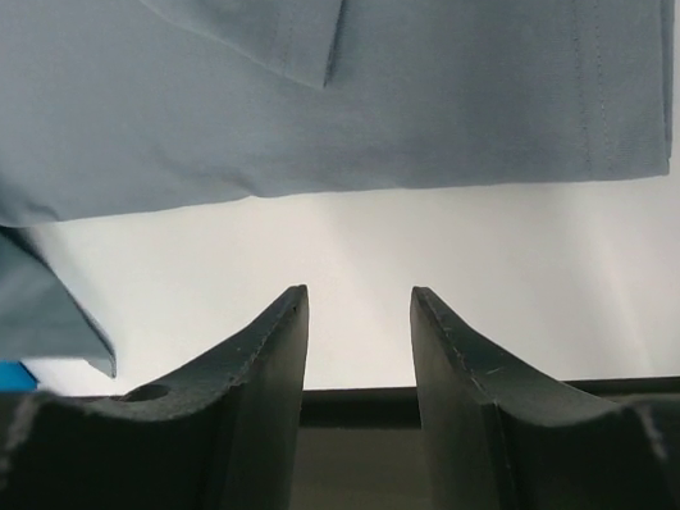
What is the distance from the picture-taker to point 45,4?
0.814 ft

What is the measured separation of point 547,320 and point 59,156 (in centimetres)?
28.9

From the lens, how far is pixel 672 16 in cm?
14.2

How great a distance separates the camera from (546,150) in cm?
17.9

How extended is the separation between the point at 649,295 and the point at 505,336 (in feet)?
0.21

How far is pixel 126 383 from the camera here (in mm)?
447

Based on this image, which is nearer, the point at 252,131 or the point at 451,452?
the point at 451,452

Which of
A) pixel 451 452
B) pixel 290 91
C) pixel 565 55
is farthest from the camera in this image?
pixel 290 91

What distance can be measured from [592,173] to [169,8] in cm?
18.4

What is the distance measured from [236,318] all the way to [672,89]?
254mm

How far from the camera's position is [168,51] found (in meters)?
0.23

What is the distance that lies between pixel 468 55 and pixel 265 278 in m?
0.16

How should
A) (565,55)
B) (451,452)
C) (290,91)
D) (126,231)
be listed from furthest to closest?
(126,231)
(290,91)
(565,55)
(451,452)

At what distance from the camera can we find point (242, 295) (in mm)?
303

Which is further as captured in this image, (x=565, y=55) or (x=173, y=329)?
(x=173, y=329)

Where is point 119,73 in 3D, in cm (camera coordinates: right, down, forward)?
(-10.7, -8.8, 25.0)

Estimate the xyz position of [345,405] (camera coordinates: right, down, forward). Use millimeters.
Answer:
(3, 93, 307)

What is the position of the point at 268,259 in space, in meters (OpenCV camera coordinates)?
(-0.039, 0.003, 0.276)

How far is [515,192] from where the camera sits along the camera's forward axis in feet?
0.64

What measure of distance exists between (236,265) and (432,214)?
12.7 cm

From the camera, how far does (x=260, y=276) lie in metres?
0.29

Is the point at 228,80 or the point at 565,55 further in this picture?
the point at 228,80

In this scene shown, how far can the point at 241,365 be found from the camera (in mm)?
88
